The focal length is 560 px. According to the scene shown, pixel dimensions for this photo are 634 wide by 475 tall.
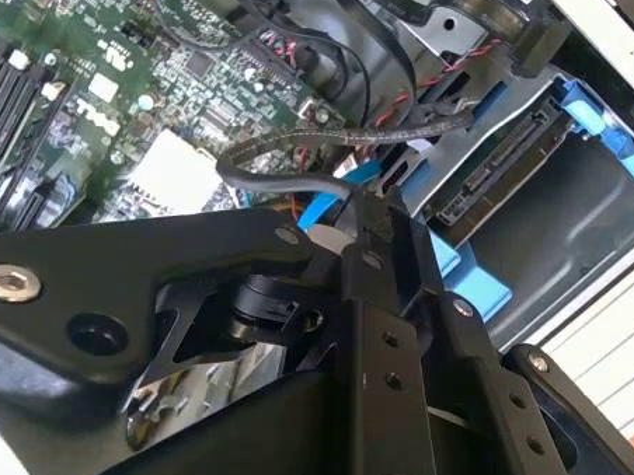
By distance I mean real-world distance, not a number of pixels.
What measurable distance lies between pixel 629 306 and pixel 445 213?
28.3cm

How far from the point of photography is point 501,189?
0.207 meters

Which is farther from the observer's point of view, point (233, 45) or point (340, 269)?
point (233, 45)

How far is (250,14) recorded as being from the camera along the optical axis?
12.33 inches

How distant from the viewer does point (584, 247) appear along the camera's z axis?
22.9 centimetres

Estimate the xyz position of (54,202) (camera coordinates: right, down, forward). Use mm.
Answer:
(-163, -21, 359)

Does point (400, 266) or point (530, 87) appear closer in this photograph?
point (400, 266)

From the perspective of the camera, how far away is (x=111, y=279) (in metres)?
0.079

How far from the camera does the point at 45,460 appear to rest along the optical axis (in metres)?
0.066

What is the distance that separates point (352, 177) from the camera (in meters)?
0.256

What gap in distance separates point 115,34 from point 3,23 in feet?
0.195

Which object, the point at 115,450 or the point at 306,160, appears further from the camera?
the point at 306,160

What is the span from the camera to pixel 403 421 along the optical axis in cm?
7.4

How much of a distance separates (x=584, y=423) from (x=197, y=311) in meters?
0.073

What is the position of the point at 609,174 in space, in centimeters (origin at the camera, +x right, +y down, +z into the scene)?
(13.3, -2.9, 24.3)

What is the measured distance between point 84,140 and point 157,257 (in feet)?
0.946

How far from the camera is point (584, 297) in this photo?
0.210m
